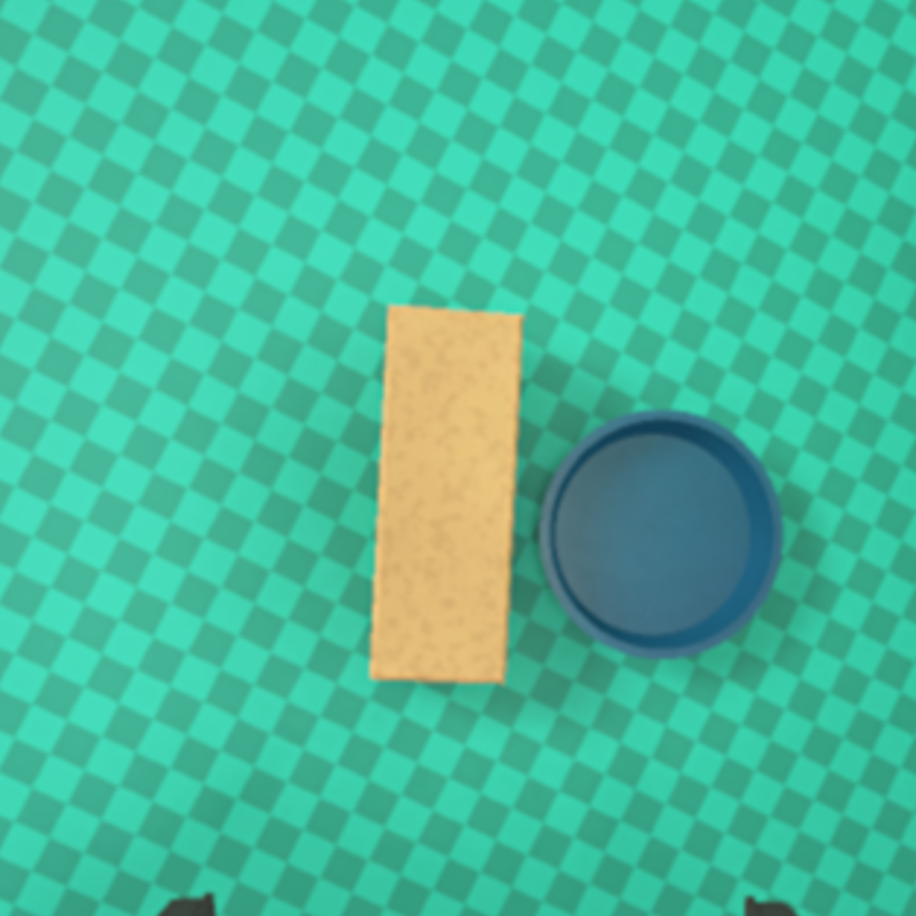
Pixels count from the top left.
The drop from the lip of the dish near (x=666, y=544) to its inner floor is 0.007 meters.
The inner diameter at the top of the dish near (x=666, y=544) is 0.051 meters.
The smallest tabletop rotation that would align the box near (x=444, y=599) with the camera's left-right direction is 87°.
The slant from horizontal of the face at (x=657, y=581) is 0°.
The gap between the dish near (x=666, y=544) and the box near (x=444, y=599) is 0.007 meters.
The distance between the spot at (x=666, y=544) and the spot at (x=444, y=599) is 0.056 meters.
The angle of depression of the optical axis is 83°.
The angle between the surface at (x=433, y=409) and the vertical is 90°.
